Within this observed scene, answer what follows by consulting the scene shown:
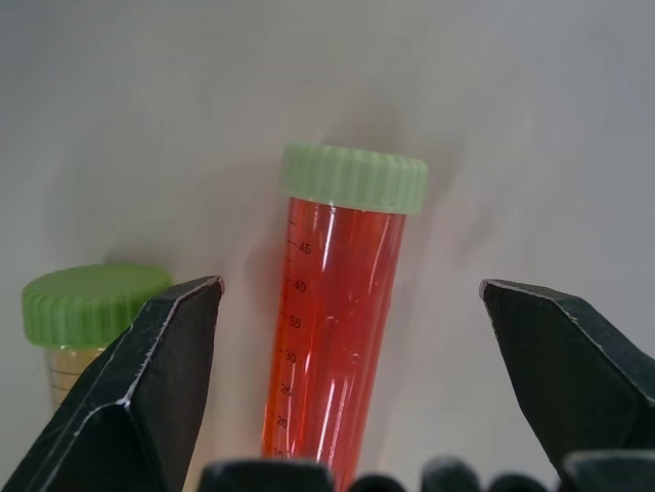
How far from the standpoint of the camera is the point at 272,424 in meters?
0.110

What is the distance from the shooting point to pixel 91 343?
9.9cm

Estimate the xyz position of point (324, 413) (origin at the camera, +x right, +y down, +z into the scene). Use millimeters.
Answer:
(1, 46, 110)

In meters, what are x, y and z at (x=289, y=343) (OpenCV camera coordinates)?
(-0.009, 0.027, 0.110)

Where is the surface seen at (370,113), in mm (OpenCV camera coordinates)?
(14, -38, 116)

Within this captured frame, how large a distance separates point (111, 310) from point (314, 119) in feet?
0.244

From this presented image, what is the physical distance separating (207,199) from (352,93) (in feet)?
0.173

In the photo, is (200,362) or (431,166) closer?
(200,362)

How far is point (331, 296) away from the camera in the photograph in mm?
103

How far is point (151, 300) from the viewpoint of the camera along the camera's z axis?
77 millimetres

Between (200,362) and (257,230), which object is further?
(257,230)

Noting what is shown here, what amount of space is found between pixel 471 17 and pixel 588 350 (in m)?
0.092

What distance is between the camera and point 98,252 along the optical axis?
127 mm

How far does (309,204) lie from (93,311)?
59mm

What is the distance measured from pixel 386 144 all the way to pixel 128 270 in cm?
8.3

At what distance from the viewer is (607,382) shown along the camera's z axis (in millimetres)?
62

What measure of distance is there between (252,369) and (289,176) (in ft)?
0.209

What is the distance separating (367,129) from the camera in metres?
0.116

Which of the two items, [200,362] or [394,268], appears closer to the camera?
[200,362]

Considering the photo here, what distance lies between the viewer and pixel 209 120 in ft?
0.386

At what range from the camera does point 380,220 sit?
10.1cm
